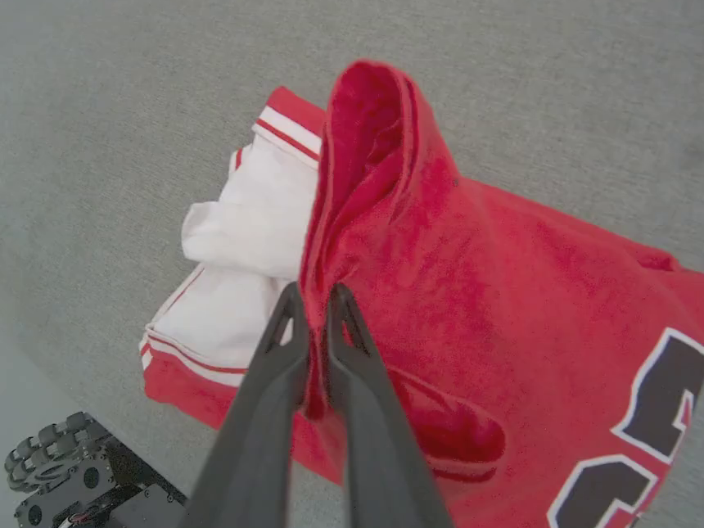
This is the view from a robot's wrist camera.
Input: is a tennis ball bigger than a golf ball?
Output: yes, a tennis ball is bigger than a golf ball.
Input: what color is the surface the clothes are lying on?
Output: grey
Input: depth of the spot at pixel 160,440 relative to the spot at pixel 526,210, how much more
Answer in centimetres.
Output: 7.1 cm
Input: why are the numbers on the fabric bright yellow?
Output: they aren't yellow, the number-like shapes are dark with a white outline.
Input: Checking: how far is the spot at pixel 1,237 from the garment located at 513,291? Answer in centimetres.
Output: 39.4 cm
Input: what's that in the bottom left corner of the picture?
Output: it's a dark mechanical part with a ridged, chunky piece on it, maybe part of another robot arm or gripper.
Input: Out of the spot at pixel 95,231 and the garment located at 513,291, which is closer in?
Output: The garment located at 513,291
